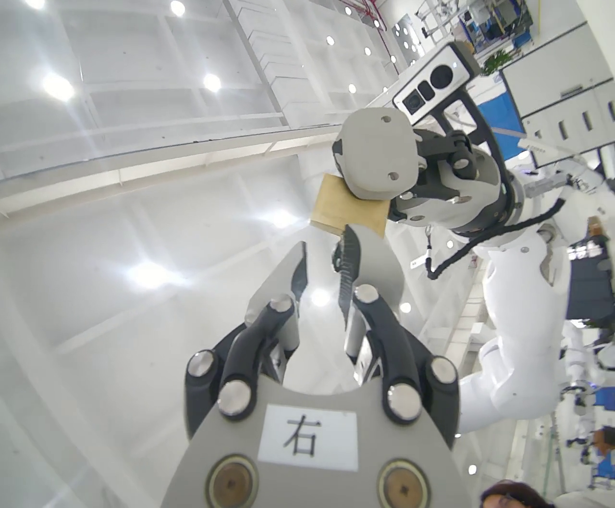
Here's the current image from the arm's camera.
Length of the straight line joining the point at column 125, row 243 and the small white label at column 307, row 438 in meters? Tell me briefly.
Straight line: 2.61m.
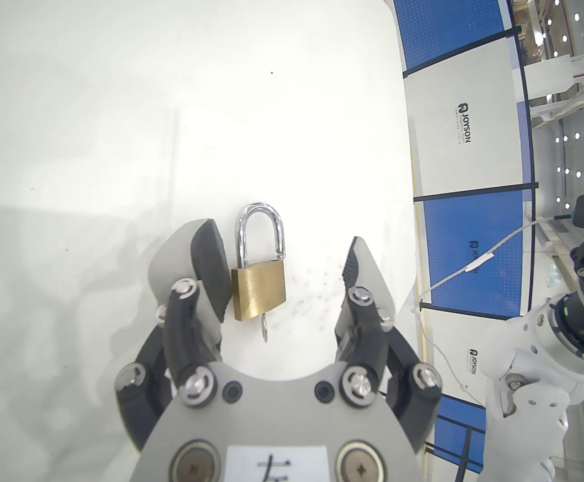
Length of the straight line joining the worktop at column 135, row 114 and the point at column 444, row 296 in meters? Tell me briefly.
Straight line: 3.32m.
